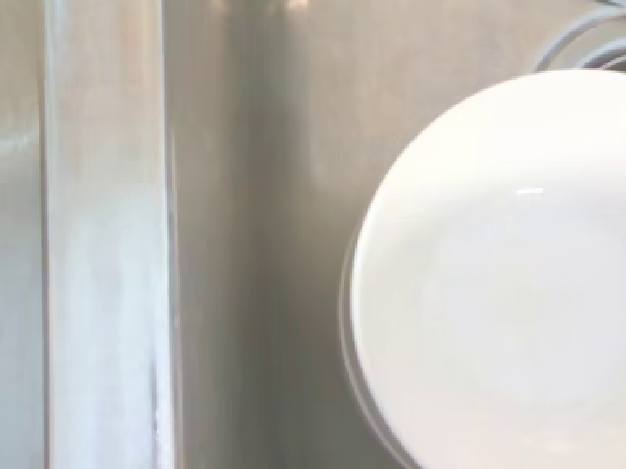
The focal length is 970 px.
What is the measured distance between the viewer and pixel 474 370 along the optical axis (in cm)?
33.7

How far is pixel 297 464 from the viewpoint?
431 mm

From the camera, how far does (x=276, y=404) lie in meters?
0.43

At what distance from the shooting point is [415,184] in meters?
0.32

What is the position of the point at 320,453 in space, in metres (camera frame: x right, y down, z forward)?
(0.003, 0.099, 0.437)

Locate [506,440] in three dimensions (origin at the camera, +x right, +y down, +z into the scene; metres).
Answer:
(0.066, 0.071, 0.331)

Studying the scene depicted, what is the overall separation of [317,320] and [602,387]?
0.14 meters

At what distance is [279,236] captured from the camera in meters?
0.44

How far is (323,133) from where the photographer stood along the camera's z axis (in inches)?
17.63

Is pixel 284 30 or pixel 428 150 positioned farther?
pixel 284 30

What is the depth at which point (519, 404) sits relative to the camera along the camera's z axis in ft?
1.10

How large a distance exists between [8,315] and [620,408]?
26.6 cm

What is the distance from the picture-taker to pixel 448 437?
327 mm

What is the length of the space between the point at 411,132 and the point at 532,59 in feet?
0.21

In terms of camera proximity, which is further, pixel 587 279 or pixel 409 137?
pixel 409 137

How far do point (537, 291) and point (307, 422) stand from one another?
142 millimetres
